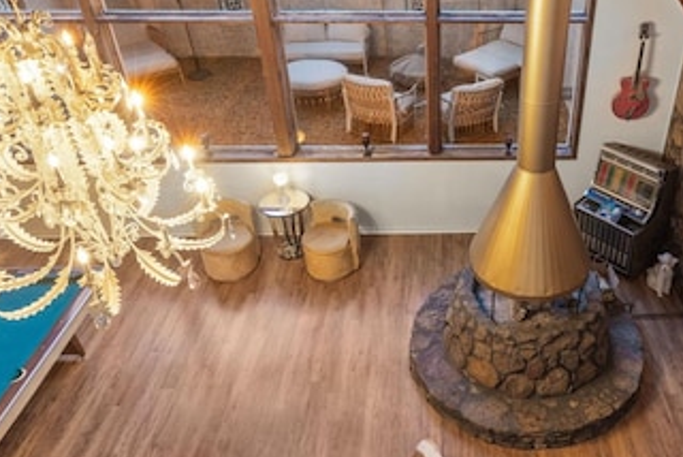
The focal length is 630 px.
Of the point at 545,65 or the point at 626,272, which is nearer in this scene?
the point at 545,65

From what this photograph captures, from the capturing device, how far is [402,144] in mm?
5991

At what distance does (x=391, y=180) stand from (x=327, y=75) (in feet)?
4.08

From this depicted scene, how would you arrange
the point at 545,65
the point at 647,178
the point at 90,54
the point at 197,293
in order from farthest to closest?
1. the point at 197,293
2. the point at 647,178
3. the point at 545,65
4. the point at 90,54

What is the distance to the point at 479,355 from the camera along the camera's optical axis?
4417 millimetres

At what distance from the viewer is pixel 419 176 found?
5949 millimetres

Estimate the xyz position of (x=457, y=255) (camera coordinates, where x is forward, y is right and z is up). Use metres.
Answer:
(5.98, 1.15, -0.25)

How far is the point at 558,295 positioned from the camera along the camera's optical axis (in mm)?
3915

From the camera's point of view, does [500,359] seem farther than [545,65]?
Yes

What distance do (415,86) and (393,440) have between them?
125 inches

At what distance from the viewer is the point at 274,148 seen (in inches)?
239

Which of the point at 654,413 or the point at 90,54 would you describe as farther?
the point at 654,413

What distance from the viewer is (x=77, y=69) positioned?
294cm

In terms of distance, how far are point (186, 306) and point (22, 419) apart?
1.39m

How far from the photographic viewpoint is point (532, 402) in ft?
14.3

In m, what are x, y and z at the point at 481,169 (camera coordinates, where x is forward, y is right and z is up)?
(5.80, 1.35, 0.56)

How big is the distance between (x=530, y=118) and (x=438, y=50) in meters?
1.94

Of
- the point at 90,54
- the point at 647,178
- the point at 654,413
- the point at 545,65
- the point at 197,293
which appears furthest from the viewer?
the point at 197,293

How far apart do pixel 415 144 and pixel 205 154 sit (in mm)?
1922

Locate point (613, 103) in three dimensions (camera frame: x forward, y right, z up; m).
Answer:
(5.27, 2.46, 1.13)

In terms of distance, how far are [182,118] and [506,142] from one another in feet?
10.6

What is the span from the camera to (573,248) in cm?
392

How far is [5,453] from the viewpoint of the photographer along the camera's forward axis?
15.8ft
